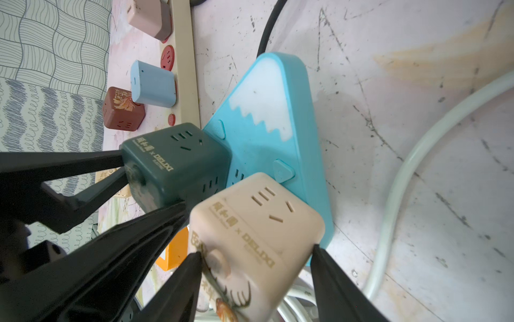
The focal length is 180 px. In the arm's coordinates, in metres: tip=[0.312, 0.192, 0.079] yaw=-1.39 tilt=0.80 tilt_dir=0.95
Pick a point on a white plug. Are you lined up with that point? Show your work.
White plug: pixel (256, 230)
Going straight down, the gripper lands at: (255, 260)
Offset right in the picture ≈ 0.007 m
Offset up in the picture ≈ 0.017 m
Picture right, in the arm's axes = (cos(yaw), sin(yaw)) = (cos(-1.39), sin(-1.39)) = (0.180, -0.984)
Picture up, in the arm's axes = (-sin(yaw), cos(yaw)) = (0.984, 0.180)
Move = offset right · picture right + offset up · picture up = 0.007 · (0.180, -0.984) + 0.017 · (0.984, 0.180) = (0.018, -0.004) m
Goal = tip + move = (0.312, 0.192) + (0.018, -0.004) = (0.330, 0.188) m
Distance to move = √(0.018² + (-0.004)²) = 0.018 m
Lined up (within 0.02 m)? 0.018 < 0.02, so yes
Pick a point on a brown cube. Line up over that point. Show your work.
Brown cube: pixel (124, 113)
Going straight down, the gripper lands at: (255, 260)
Offset right in the picture ≈ -0.340 m
Offset up in the picture ≈ 0.147 m
Picture right, in the arm's axes = (cos(yaw), sin(yaw)) = (cos(-1.39), sin(-1.39)) = (0.180, -0.984)
Picture up, in the arm's axes = (-sin(yaw), cos(yaw)) = (0.984, 0.180)
Move = offset right · picture right + offset up · picture up = -0.340 · (0.180, -0.984) + 0.147 · (0.984, 0.180) = (0.083, 0.361) m
Goal = tip + move = (0.312, 0.192) + (0.083, 0.361) = (0.395, 0.553) m
Distance to move = √(0.083² + 0.361²) = 0.370 m
Already lined up (within 0.02 m)? 0.370 ≥ 0.02, so no
